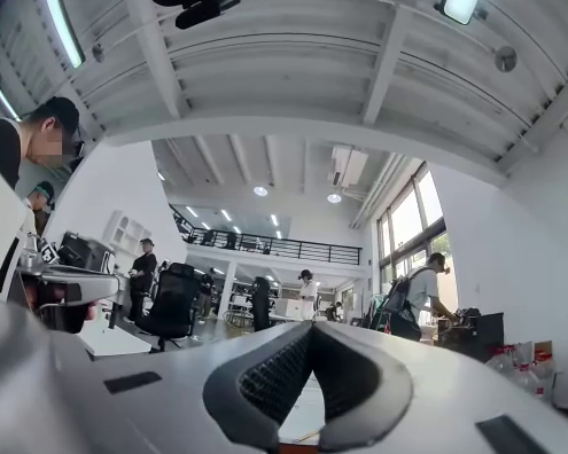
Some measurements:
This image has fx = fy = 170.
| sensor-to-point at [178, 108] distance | 1.6 meters |
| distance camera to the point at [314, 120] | 1.5 meters |
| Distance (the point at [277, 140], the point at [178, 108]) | 5.1 meters |
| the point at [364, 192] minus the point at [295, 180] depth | -1.3 meters |
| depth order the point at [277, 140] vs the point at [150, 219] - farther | The point at [277, 140] |
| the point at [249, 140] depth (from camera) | 6.5 meters |
